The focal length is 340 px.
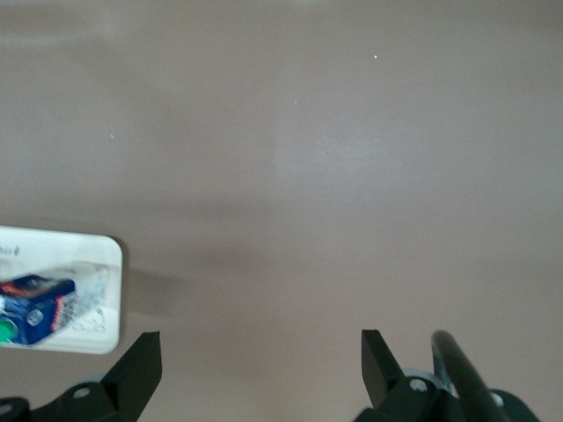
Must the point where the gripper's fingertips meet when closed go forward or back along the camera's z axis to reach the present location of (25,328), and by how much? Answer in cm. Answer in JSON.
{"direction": "forward", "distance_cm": 25.6}

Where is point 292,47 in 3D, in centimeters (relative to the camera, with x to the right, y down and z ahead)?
(1.5, -28.3, 57.9)

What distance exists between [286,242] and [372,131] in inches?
9.76

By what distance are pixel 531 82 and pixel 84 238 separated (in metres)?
0.83

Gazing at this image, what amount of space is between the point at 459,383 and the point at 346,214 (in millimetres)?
512

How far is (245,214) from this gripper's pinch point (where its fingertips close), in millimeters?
453

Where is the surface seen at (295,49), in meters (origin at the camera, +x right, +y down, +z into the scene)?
(0.020, -0.278, 0.579)

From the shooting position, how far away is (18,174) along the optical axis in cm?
59.8

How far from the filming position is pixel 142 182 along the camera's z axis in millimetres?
601

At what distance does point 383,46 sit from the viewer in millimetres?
580

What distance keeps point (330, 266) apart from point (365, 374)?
19.01 inches

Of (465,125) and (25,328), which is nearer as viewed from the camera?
(25,328)

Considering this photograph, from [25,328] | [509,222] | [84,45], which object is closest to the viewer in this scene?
[25,328]

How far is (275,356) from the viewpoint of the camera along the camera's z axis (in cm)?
63.9

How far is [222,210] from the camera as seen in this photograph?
60.9cm

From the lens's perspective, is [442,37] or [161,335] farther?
[161,335]

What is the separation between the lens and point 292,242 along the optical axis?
616 mm

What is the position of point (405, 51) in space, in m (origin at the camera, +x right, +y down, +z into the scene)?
(0.209, -0.277, 0.581)

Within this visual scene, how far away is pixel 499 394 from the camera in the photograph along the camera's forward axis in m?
0.10

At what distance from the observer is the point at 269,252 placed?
0.62 meters

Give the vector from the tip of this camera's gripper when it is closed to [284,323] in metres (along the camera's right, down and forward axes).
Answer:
(0.013, 0.146, 0.468)

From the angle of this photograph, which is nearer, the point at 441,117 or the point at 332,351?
the point at 441,117

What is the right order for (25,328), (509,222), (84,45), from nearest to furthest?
(25,328) < (84,45) < (509,222)

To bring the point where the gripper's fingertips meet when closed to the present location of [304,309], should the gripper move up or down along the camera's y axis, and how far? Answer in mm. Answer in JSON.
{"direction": "down", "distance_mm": 119}

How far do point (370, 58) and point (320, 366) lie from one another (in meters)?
0.56

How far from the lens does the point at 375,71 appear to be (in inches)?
23.00

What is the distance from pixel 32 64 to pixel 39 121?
3.78 inches
